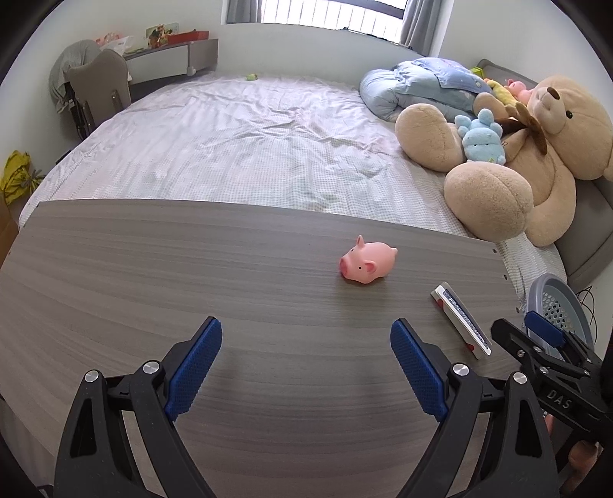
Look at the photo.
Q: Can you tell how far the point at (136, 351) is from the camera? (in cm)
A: 13.5 cm
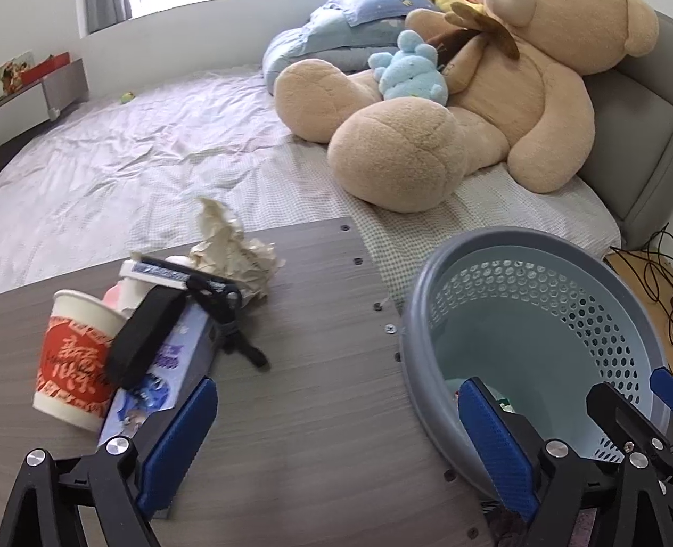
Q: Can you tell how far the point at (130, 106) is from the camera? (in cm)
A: 97.4 cm
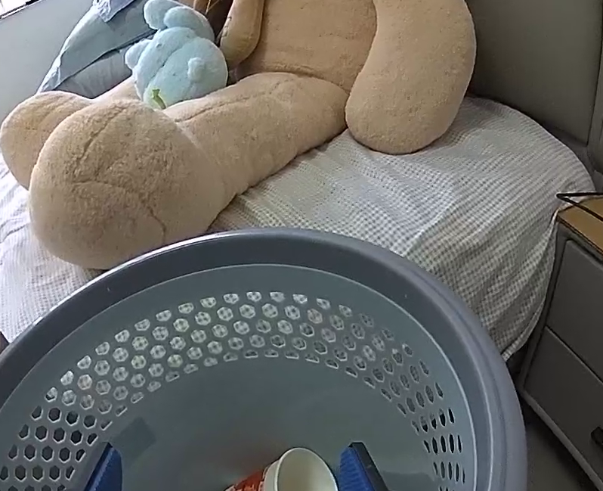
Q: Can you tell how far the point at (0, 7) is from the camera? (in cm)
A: 153.5 cm
